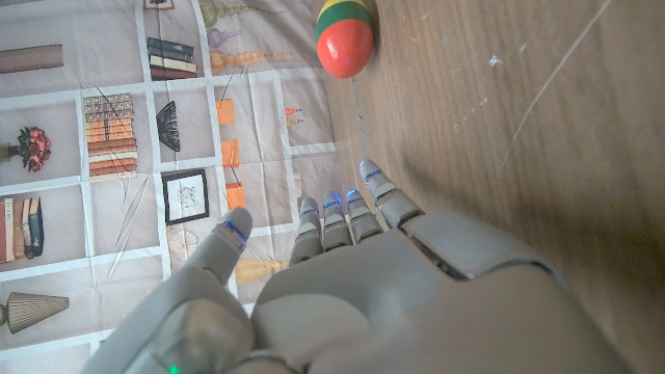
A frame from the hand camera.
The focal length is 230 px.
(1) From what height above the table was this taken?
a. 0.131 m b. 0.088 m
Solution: b. 0.088 m
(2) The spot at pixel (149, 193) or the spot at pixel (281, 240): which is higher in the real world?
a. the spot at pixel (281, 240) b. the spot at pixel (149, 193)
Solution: b. the spot at pixel (149, 193)
